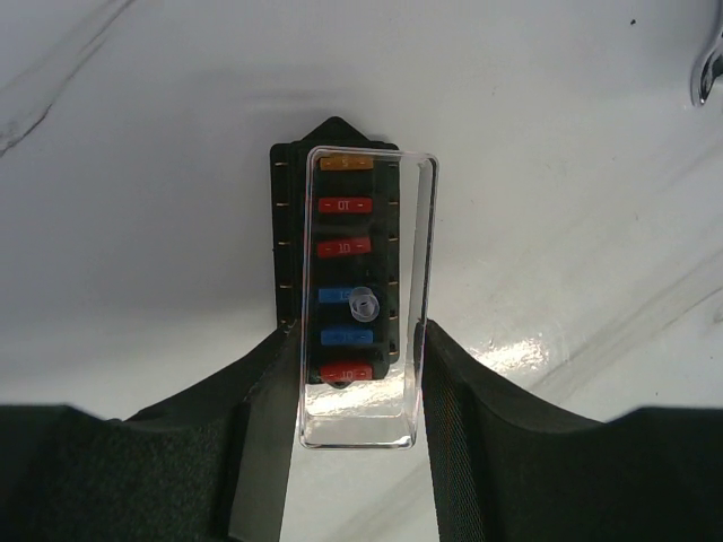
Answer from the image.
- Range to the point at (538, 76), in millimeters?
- Depth: 192 millimeters.
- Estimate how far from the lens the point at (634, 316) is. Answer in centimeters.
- Close to 22.1 centimeters.
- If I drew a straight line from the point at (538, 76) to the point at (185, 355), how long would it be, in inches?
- Roughly 7.7 inches in a straight line.
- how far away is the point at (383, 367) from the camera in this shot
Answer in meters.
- Estimated at 0.169 meters.
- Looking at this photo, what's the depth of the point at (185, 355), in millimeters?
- Roughly 192 millimeters.
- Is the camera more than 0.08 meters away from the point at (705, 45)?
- Yes.
